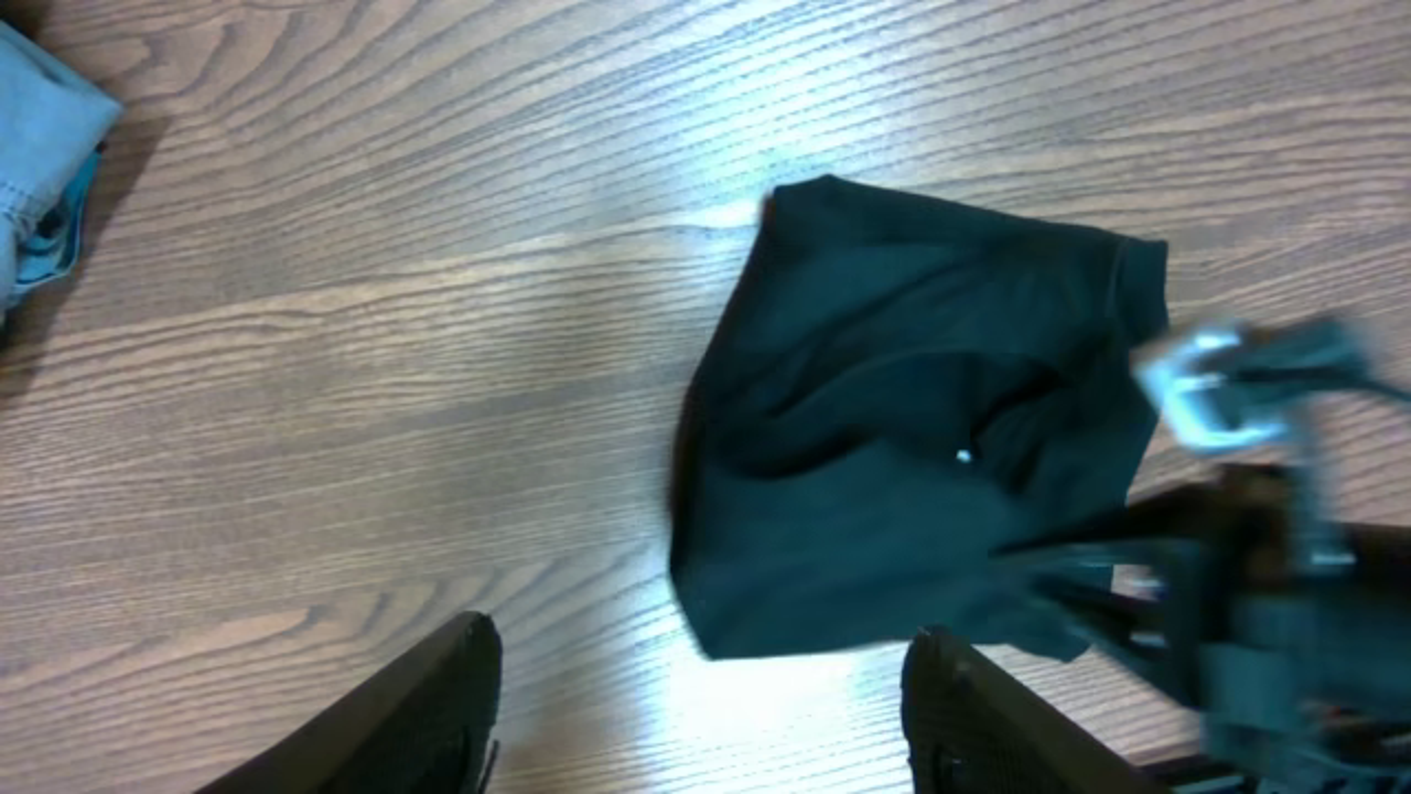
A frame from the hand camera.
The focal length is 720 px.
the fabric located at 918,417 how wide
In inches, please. 9.4 inches.
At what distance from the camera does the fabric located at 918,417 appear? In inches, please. 14.6 inches.
